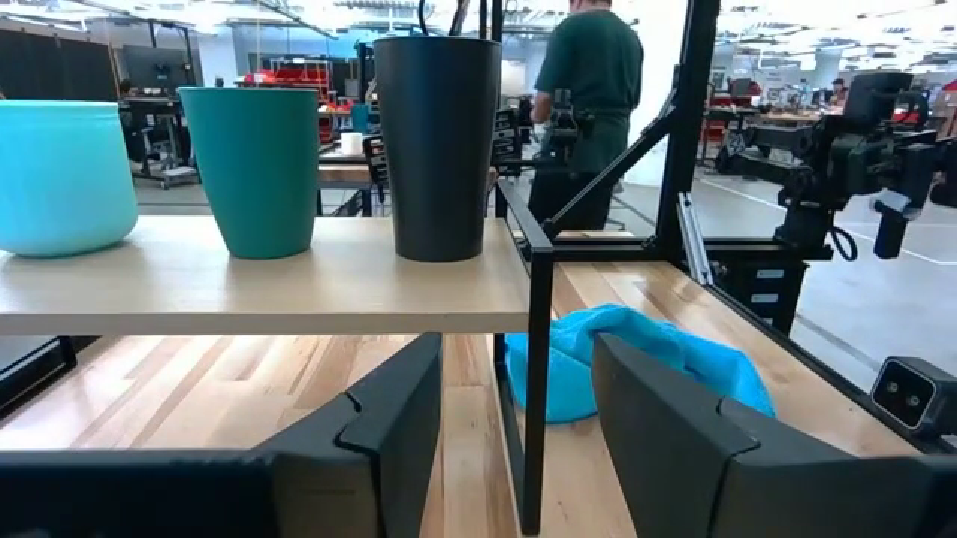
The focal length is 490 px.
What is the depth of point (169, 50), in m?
4.604
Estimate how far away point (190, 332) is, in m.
0.231
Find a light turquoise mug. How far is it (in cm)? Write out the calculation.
Position in the image: (68, 199)
Edges: (68, 102), (68, 254)
Size in pixels = 254 - 102 = 152 px
Real size ≈ 9.1 cm
Depth = focal length × real size / size in pixels = 490 × 9.1 / 152 = 29.3 cm
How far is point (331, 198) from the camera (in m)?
1.928
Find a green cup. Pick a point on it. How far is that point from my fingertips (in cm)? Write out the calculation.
Where the fingertips would meet: at (526, 357), depth ≈ 11.0 cm
Green cup: at (254, 124), depth ≈ 26.7 cm
Ahead = object depth - fingertip depth = 26.7 - 11.0 = 15.7 cm
Right of the fingertips ≈ -13.6 cm
Down from the fingertips ≈ -10.1 cm
Total distance = √(ahead² + right² + down²) = √(15.7² + (-13.6)² + (-10.1)²) = 23.1 cm
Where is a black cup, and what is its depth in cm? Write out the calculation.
Position in the image: (437, 72)
Edges: (437, 38), (437, 260)
Size in pixels = 260 - 38 = 222 px
Real size ≈ 12.6 cm
Depth = focal length × real size / size in pixels = 490 × 12.6 / 222 = 27.8 cm
